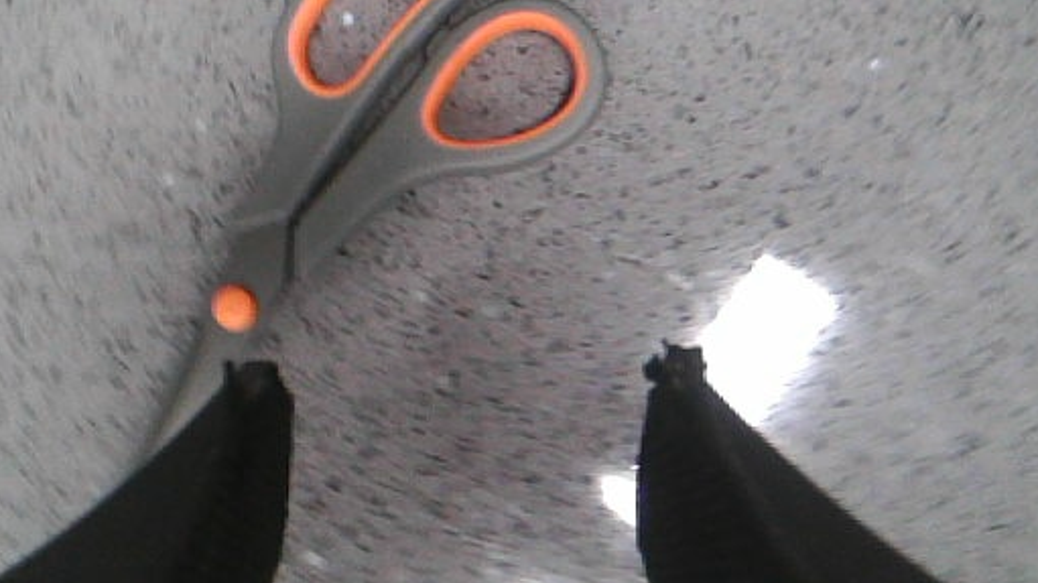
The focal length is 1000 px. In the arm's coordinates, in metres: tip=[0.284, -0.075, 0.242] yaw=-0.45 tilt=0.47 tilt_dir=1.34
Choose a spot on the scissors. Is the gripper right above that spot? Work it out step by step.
Scissors: pixel (352, 151)
Spot straight below the gripper: (514, 341)
Offset right in the picture ≈ -0.041 m
Offset up in the picture ≈ 0.046 m
Picture right, in the arm's axes = (cos(yaw), sin(yaw)) = (cos(-0.45), sin(-0.45)) = (0.900, -0.435)
Picture up, in the arm's axes = (-sin(yaw), cos(yaw)) = (0.435, 0.900)
Move = offset right × picture right + offset up × picture up = -0.041 × (0.900, -0.435) + 0.046 × (0.435, 0.900) = (-0.017, 0.059) m
Goal = tip + move = (0.284, -0.075) + (-0.017, 0.059) = (0.267, -0.016) m
Distance to move = √((-0.017)² + 0.059²) = 0.061 m
Lined up (within 0.02 m)? 0.061 ≥ 0.02, so no
